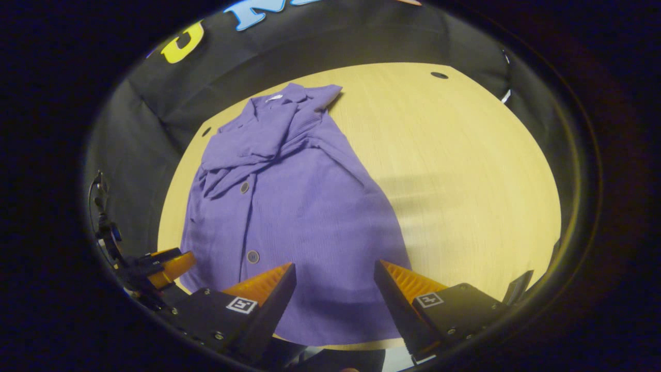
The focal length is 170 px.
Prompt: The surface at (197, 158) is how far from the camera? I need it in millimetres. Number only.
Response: 400

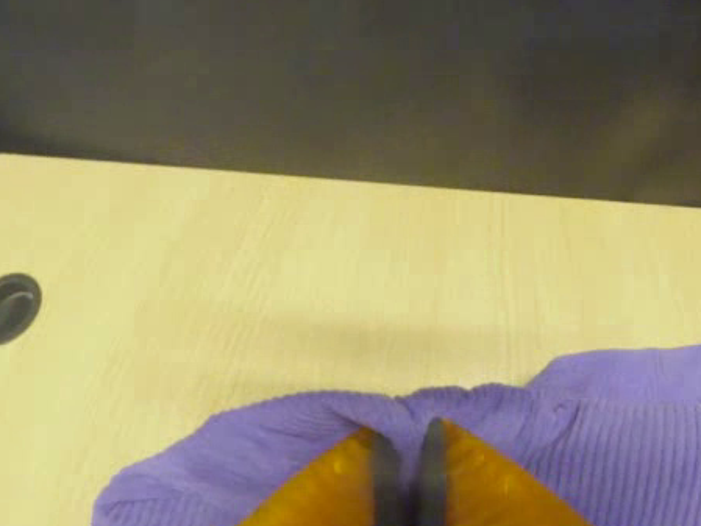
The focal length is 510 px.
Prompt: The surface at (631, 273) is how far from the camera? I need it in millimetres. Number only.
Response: 250

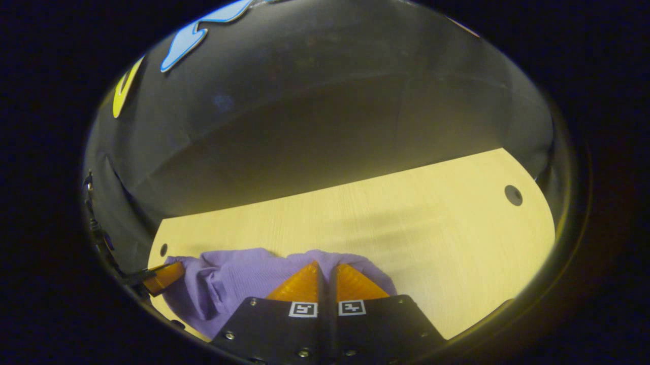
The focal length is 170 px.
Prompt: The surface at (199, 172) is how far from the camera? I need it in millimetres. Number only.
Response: 238

